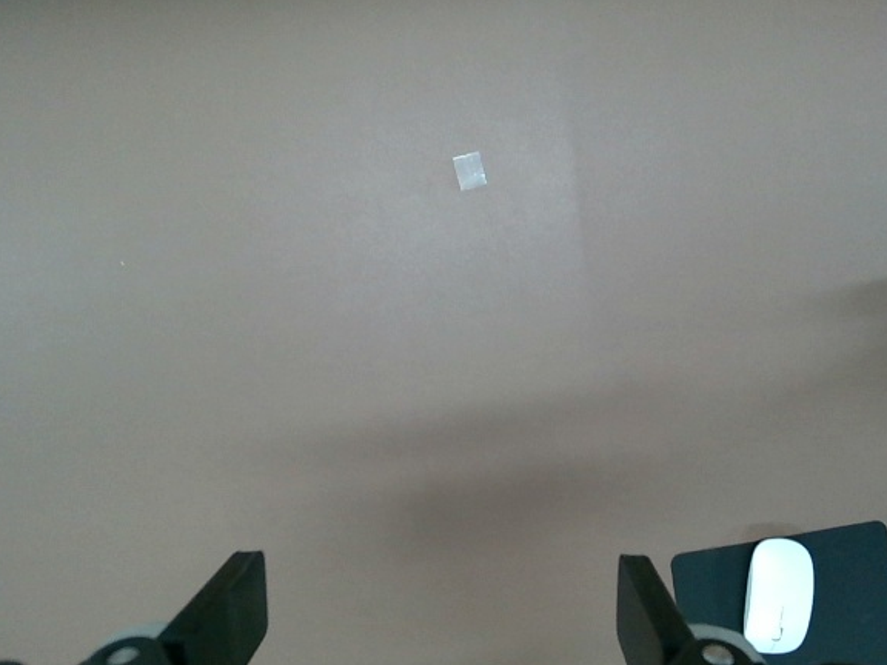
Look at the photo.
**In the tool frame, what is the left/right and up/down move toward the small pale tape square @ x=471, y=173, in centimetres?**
right: 0.2; up: 17.9

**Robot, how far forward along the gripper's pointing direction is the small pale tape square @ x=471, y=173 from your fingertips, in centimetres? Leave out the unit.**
37.7

